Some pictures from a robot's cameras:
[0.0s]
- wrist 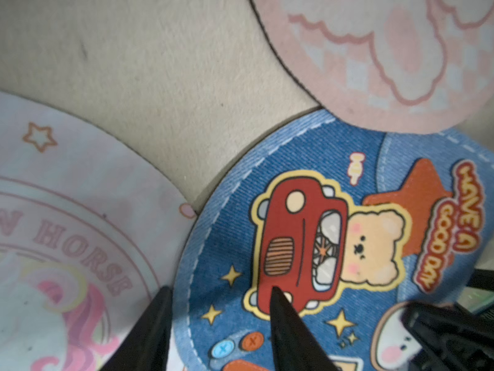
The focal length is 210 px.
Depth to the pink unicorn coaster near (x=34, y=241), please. 65 millimeters
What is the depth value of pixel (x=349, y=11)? 75 millimeters
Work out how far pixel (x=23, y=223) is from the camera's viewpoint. 62 millimeters
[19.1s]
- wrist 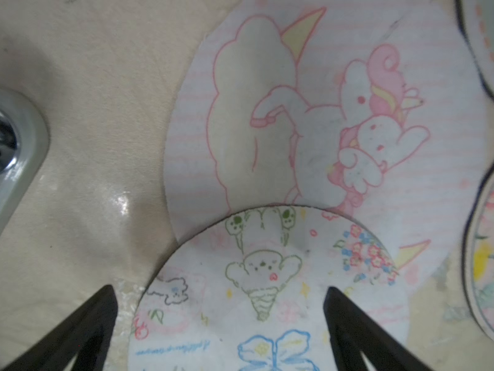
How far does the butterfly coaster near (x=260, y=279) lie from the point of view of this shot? 120 millimeters
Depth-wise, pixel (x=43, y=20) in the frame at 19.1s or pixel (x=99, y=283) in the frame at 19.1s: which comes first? pixel (x=43, y=20) in the frame at 19.1s
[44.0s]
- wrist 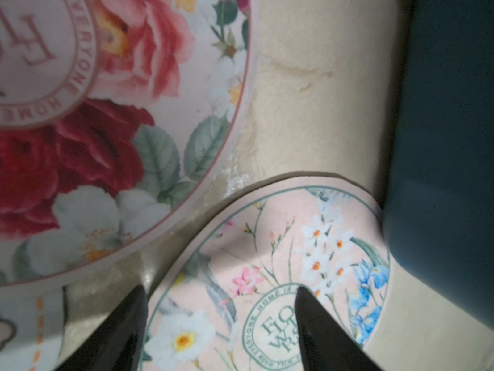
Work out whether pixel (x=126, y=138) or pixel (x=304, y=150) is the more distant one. pixel (x=304, y=150)
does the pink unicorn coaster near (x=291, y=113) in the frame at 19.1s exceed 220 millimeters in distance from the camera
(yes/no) no
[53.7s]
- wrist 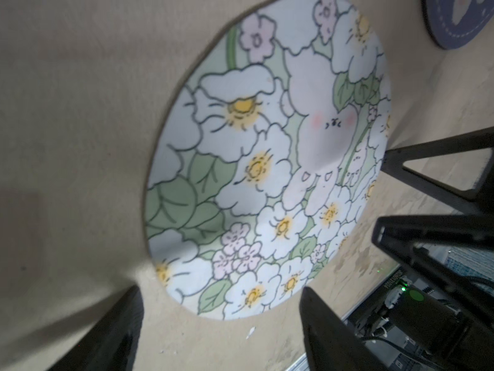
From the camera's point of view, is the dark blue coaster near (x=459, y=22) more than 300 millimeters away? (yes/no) no
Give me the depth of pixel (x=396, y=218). 117 millimeters
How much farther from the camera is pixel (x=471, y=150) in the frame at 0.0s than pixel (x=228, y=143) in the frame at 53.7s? 34 millimeters
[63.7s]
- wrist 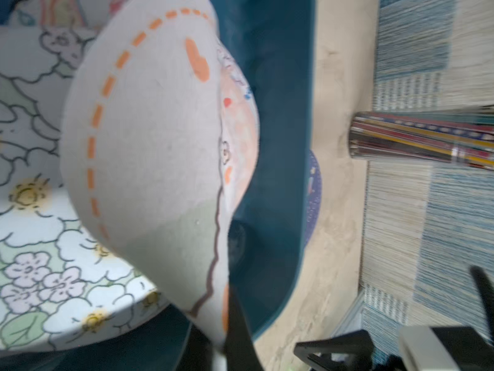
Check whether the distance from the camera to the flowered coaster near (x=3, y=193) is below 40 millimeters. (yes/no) no
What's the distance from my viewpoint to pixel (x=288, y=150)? 179 millimeters
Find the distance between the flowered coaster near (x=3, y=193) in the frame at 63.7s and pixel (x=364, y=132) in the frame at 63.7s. 426 millimeters
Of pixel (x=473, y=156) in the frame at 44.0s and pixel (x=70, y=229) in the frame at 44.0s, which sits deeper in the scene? pixel (x=473, y=156) in the frame at 44.0s
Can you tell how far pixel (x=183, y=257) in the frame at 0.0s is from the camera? 85 millimeters
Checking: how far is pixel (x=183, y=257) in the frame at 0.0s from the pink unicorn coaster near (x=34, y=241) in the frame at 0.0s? 51 millimeters
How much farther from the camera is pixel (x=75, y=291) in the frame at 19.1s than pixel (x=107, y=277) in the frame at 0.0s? 25 millimeters
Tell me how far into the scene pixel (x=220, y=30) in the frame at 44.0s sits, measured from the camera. 75 millimeters
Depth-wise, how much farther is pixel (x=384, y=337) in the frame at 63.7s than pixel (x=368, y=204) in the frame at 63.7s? 93 millimeters
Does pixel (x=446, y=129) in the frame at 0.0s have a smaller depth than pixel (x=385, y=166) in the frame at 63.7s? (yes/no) yes
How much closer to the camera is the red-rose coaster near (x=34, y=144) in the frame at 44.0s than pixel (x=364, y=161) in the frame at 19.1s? 56 millimeters
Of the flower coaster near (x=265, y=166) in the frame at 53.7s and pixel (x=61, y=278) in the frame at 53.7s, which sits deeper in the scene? the flower coaster near (x=265, y=166) in the frame at 53.7s
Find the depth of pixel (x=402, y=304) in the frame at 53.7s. 314 millimeters
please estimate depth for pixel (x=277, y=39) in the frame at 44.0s 84 millimeters
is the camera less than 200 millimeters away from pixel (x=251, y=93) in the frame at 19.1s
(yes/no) yes
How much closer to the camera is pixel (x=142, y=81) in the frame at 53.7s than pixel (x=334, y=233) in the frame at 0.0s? 47 millimeters
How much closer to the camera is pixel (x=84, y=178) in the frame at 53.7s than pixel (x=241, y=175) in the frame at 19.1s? 44 millimeters
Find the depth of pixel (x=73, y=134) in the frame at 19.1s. 88 millimeters
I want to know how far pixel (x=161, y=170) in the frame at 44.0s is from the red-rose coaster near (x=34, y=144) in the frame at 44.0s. 39 millimeters
